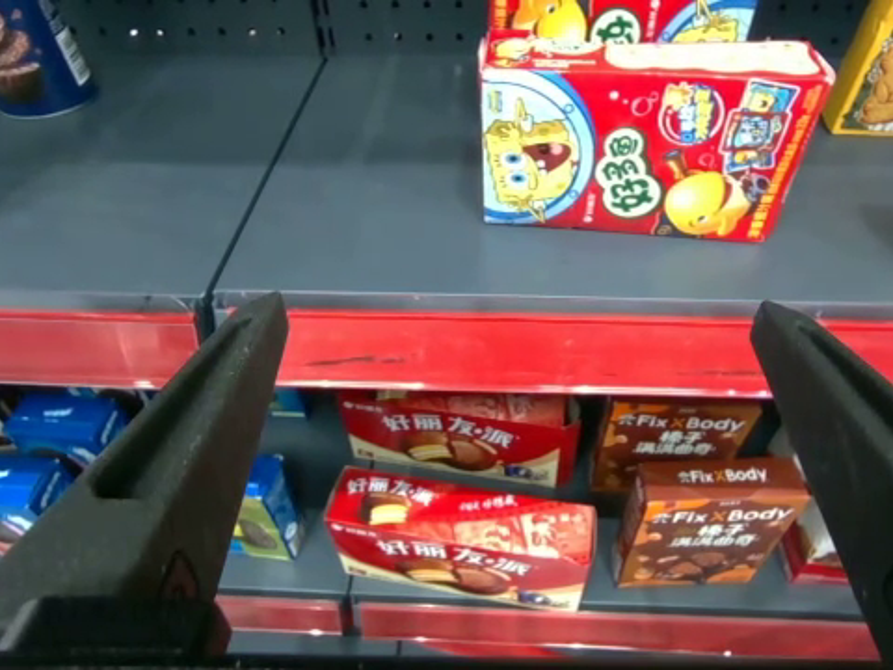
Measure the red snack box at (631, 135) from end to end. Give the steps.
Actual span ≈ 16.0 cm
Edges: (482, 130), (805, 142)
Span in the image = √((805 − 482)² + (142 − 130)²) = 323 px
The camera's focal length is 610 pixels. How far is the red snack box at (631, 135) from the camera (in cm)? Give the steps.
Depth = focal length × actual span ÷ span in the image = 610 × 16.0 ÷ 323 = 30.2 cm
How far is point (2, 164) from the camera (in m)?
0.390
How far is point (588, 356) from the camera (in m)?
0.325
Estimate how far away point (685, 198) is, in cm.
32.5
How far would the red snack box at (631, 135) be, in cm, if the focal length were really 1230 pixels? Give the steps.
Depth = focal length × actual span ÷ span in the image = 1230 × 16.0 ÷ 323 = 60.9 cm
